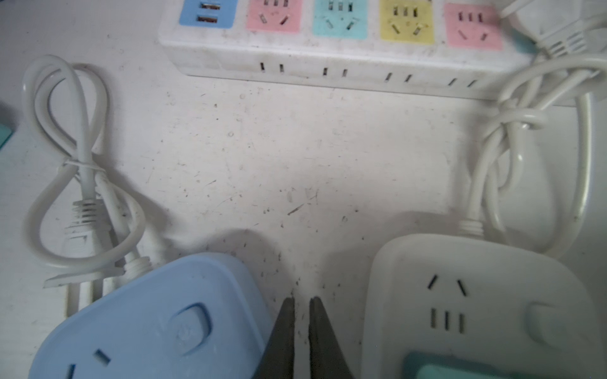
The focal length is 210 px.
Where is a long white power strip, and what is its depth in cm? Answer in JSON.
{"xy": [439, 48], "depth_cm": 13.0}
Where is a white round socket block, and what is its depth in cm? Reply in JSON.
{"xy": [481, 302], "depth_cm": 9.7}
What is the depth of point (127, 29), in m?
0.169
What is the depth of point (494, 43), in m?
0.131
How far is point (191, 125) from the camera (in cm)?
15.0
